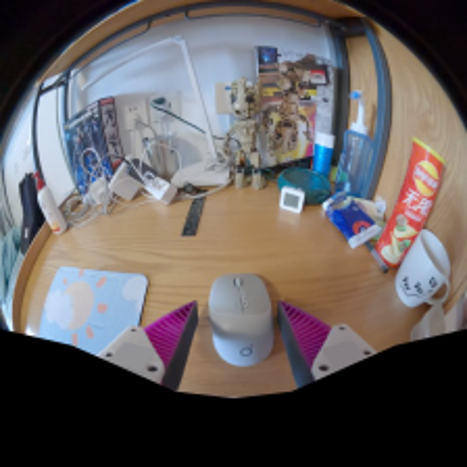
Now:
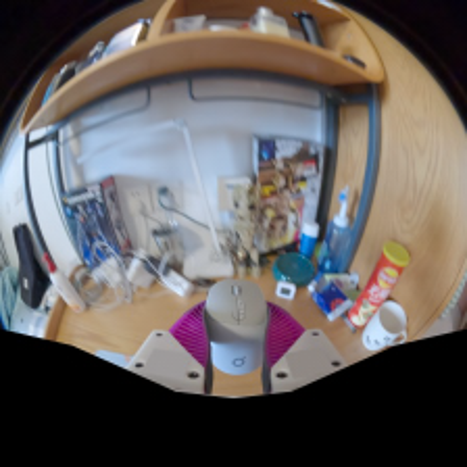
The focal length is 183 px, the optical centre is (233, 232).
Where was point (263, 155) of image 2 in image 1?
[264, 58]
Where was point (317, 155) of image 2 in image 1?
[326, 67]
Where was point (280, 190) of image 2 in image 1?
[286, 93]
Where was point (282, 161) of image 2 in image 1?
[285, 65]
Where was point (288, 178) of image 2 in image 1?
[294, 82]
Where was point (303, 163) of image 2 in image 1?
[310, 71]
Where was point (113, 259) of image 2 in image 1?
[103, 175]
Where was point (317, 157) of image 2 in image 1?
[326, 69]
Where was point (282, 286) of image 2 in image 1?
[286, 192]
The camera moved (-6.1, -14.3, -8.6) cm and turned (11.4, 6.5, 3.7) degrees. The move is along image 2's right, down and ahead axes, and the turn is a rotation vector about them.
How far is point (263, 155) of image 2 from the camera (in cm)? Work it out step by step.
Same point in image 1: (264, 58)
Lens distortion: too large to triangulate
Estimated depth: about 41.0 cm
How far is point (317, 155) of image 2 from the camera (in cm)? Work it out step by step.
Same point in image 1: (326, 67)
Lens distortion: too large to triangulate
Estimated depth: about 42.3 cm
